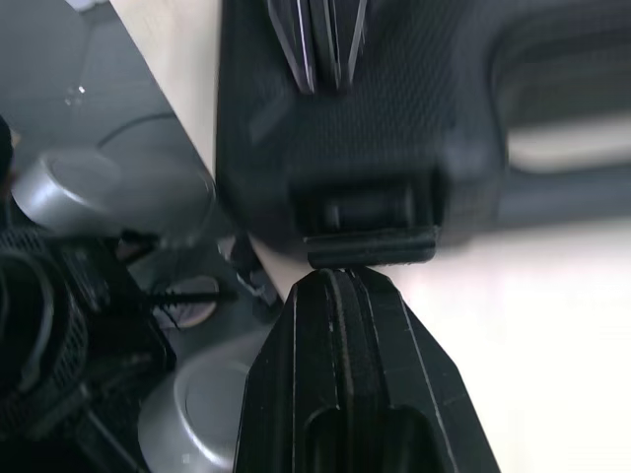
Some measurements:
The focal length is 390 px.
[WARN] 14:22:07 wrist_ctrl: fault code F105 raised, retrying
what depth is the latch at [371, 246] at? Roughly 3.5 inches.
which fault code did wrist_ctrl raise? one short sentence The wrist_ctrl fault code was F105.
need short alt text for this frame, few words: Black gripper at a case latch
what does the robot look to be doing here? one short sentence It seems to be working the latch on a black plastic case.
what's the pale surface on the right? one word Table
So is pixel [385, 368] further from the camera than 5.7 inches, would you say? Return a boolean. False
